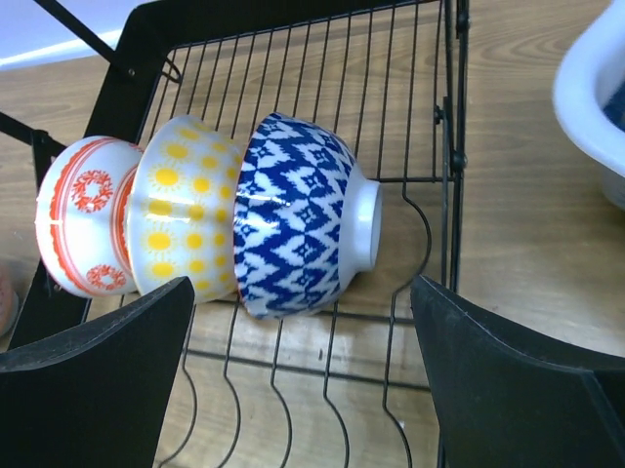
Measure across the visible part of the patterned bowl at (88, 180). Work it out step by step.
Physical span ≈ 10.4 cm
Edge pixels: (83, 296), (90, 137)
Apparent span = √((90 - 83)² + (296 - 137)²) = 159 px
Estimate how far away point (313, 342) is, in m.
0.261
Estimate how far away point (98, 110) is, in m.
0.309
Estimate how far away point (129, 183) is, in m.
0.236
